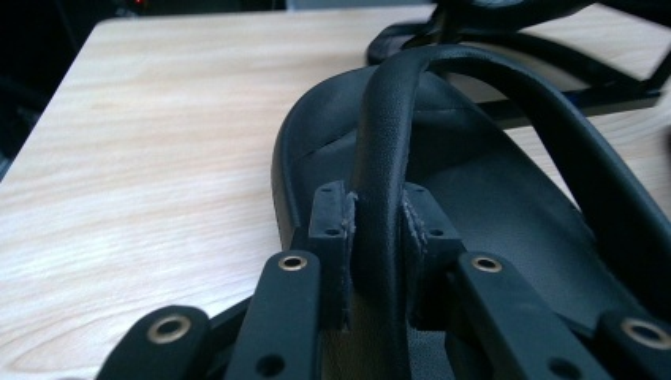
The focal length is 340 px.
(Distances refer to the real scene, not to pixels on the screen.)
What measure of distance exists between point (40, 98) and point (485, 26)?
1.390 meters

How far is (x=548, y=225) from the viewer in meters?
0.196

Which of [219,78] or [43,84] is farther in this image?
[43,84]

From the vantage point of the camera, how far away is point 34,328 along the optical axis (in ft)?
0.517

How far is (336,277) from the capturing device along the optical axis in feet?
0.257

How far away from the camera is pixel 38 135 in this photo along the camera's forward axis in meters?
0.265

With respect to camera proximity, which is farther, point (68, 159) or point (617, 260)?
point (68, 159)

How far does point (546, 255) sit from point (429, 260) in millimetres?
147

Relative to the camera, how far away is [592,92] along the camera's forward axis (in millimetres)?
327

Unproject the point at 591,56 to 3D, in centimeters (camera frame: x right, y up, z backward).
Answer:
(29.4, 15.5, -39.3)

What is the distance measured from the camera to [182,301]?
170 millimetres

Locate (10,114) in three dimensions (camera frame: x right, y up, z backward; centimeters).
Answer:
(-101.8, 23.6, -106.8)

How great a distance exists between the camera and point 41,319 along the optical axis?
0.161m

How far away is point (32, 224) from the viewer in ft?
0.661

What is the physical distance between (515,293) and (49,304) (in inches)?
8.05

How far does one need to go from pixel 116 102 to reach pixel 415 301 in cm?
32.9

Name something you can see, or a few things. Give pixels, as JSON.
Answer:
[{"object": "strap", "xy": [379, 159]}]

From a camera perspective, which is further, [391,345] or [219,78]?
[219,78]
